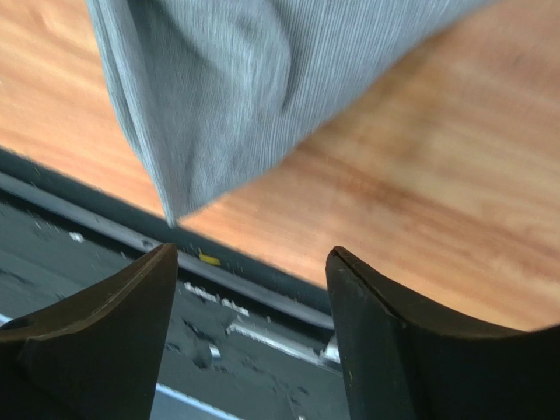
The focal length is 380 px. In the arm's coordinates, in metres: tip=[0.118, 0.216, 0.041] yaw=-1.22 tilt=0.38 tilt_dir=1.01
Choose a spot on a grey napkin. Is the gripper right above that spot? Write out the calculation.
Grey napkin: at (234, 72)
Spot straight below the gripper: (266, 209)
Offset right in the image ≈ -0.005 m
Offset up in the image ≈ 0.067 m
Image right, in the arm's axes = (cos(yaw), sin(yaw)) = (cos(-1.22), sin(-1.22)) = (0.344, -0.939)
Image up, in the arm's axes = (-sin(yaw), cos(yaw)) = (0.939, 0.344)
Move = offset right * image right + offset up * image up = -0.005 * (0.344, -0.939) + 0.067 * (0.939, 0.344) = (0.061, 0.028) m
New position = tip + move = (0.118, 0.216) + (0.061, 0.028) = (0.179, 0.244) m
Length of the move = sqrt(0.061^2 + 0.028^2) = 0.067 m
Lined up (within 0.02 m)? 0.067 >= 0.02, so no
